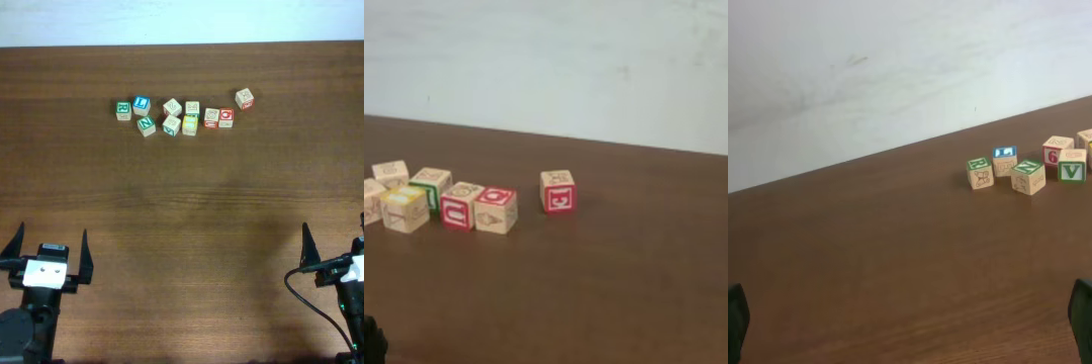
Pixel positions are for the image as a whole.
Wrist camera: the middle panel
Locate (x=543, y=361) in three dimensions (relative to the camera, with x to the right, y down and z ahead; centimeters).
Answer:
(0.0, 11.6, 32.0)

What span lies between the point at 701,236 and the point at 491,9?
1.215ft

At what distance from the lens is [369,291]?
386mm

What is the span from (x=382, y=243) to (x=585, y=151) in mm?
264

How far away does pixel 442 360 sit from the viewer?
0.324 meters

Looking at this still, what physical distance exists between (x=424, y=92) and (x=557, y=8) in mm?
222

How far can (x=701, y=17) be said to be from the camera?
52.5 cm

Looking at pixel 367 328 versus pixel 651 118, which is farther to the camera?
pixel 651 118

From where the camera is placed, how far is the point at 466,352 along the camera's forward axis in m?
0.330

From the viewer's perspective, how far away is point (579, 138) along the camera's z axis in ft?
2.102

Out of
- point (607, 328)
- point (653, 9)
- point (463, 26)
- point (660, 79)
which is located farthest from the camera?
point (463, 26)

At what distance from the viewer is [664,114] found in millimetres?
593

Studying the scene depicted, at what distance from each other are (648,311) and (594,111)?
0.324 metres

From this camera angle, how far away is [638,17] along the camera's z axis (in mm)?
547

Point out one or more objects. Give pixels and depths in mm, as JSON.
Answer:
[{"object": "lone red block", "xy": [558, 190], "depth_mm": 469}]

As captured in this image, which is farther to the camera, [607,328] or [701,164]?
[701,164]

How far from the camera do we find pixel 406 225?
0.451m

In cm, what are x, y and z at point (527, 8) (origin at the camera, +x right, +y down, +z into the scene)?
(-2.1, -20.9, 58.2)
